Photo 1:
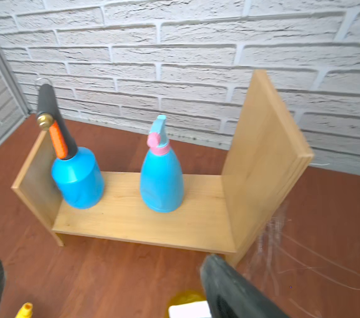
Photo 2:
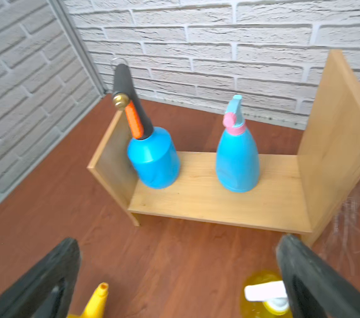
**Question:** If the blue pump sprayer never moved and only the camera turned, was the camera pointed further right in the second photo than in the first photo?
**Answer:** No

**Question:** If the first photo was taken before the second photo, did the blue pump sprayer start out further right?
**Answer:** No

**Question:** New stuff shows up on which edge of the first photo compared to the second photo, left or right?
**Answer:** Right

